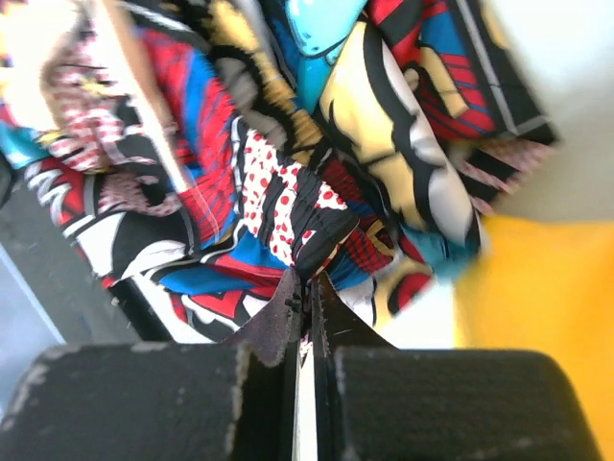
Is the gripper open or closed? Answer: Closed, pinching the fabric
Seen from the camera, which is farther off, the spot at pixel x=14, y=212 or the point at x=288, y=173? Answer: spot at pixel x=14, y=212
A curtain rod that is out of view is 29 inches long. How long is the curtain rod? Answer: The curtain rod is 29 inches long.
Depth reading at the spot at pixel x=464, y=50? [centimeters] Roughly is fine. Leave out the unit. Answer: 11
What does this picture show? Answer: A dark gripper is holding a crumpled, multicoloured patterned cloth above a pale surface, with a plain yellow-orange area off to one side.
Tell me whether the spot at pixel x=441, y=323 is closer to the camera than the spot at pixel x=318, y=125. (Y/N) Answer: N
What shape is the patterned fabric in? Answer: It is an irregular, crumpled shape with many folds.
Checking: how far is the spot at pixel x=453, y=230 from my camera right now? [centimeters] Roughly is fine. Leave out the unit. Answer: 13
